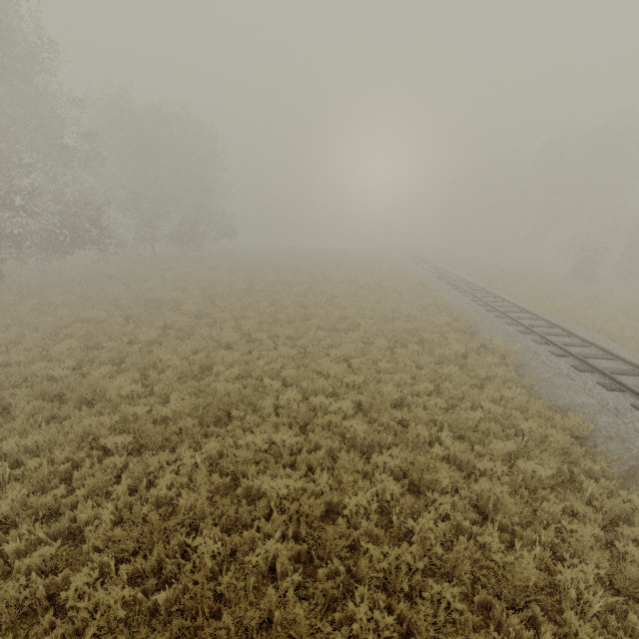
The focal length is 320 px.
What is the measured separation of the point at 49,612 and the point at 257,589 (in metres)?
2.54

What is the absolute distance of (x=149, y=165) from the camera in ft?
108

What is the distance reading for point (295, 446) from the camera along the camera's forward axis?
22.7 feet

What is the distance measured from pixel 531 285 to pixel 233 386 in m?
27.4

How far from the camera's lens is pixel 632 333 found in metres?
15.3

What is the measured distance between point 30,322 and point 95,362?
22.9 ft

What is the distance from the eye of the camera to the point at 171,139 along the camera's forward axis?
30.4 metres

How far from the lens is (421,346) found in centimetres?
1362

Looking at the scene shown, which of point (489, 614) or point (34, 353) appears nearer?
point (489, 614)

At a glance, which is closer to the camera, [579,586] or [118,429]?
[579,586]

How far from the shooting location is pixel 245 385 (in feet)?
31.4

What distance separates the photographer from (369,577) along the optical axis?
15.2 feet

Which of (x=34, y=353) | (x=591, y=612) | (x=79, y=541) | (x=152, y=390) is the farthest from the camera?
(x=34, y=353)

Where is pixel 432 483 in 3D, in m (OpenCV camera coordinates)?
(2.29, 3.32, 6.46)

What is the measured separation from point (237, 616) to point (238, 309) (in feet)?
47.5

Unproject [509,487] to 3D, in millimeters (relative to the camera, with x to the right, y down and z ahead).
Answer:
(3602, 3186, 6051)

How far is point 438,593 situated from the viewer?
14.9 feet

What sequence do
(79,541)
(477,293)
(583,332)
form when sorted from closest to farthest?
(79,541) < (583,332) < (477,293)

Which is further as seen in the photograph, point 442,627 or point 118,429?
point 118,429
